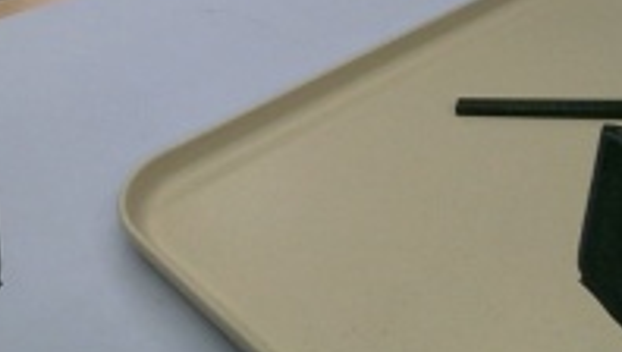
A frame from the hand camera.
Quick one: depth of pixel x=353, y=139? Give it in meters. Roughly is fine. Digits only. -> 0.29
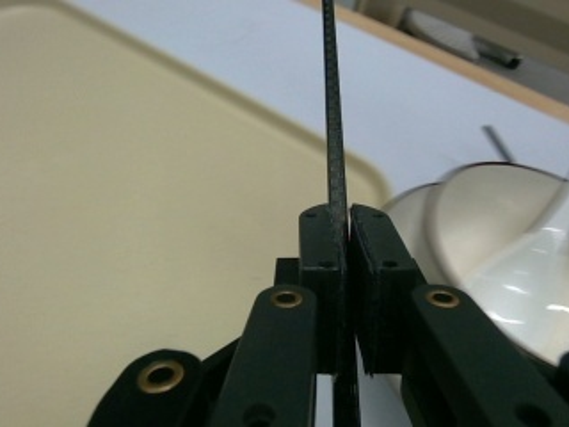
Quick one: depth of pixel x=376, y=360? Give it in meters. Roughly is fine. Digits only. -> 0.08
